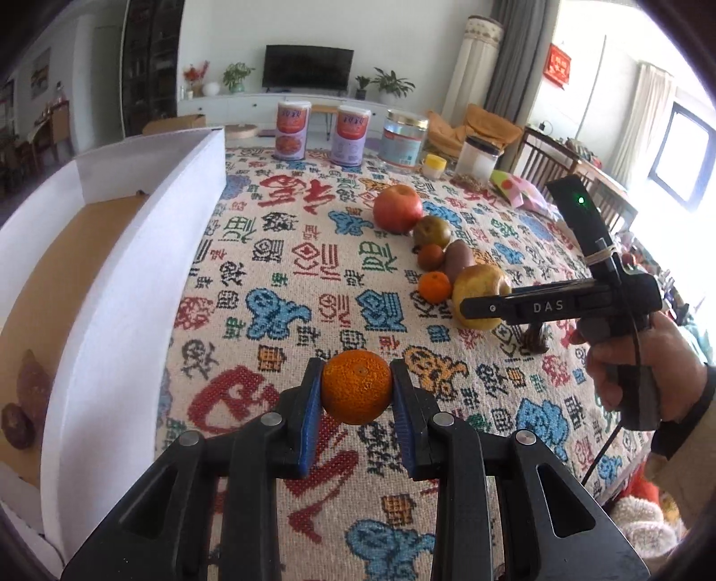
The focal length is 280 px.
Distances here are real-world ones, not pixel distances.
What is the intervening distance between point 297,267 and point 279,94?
2.71 metres

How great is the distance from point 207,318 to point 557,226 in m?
0.76

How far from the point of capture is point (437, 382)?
0.22 metres

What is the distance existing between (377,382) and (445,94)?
3207mm

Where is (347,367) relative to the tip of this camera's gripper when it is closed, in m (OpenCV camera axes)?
(-0.003, -0.006, -0.022)

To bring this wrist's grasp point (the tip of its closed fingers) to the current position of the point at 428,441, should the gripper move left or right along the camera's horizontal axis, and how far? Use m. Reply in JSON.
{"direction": "right", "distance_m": 0.021}

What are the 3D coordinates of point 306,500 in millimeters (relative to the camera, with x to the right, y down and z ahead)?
(-30, 130, 138)

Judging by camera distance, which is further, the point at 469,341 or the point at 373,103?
the point at 373,103

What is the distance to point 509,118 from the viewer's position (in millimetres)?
1853

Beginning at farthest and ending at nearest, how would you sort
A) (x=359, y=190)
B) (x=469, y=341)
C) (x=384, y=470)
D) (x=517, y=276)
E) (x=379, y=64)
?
(x=379, y=64) → (x=359, y=190) → (x=517, y=276) → (x=469, y=341) → (x=384, y=470)

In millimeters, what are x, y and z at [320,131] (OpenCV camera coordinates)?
(-329, -1597, 2330)

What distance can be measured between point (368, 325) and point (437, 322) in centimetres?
7.1

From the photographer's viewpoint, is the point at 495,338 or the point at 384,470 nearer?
the point at 384,470

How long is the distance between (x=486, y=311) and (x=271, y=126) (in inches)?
111.62

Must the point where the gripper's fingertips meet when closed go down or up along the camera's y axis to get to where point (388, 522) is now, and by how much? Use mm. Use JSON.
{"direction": "down", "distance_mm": 113}

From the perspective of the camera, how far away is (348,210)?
0.38m

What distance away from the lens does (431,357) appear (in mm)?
233

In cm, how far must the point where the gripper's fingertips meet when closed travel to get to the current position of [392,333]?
11.8

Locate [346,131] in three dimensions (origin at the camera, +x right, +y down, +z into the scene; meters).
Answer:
(-0.015, -0.304, 0.445)

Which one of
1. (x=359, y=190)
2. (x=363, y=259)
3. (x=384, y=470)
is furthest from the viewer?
(x=359, y=190)

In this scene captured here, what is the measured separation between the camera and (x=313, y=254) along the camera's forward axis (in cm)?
30.0

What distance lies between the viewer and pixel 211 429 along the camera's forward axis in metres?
0.16

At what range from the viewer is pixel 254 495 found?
4.6 cm

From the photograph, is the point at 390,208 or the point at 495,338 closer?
the point at 495,338

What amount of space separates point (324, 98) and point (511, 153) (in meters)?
1.82

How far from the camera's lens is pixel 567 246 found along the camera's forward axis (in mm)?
481

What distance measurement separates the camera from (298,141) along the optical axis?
18.07 inches
